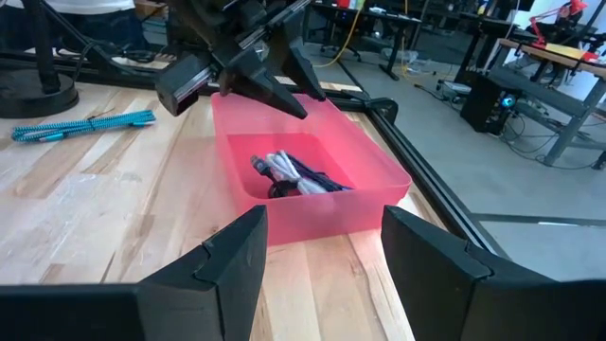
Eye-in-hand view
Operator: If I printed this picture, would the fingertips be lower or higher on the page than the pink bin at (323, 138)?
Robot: Lower.
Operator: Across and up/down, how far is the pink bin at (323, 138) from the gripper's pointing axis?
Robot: Right: 24 mm, then down: 75 mm.
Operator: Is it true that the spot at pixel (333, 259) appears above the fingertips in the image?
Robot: No.
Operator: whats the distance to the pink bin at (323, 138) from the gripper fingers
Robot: 412 mm.
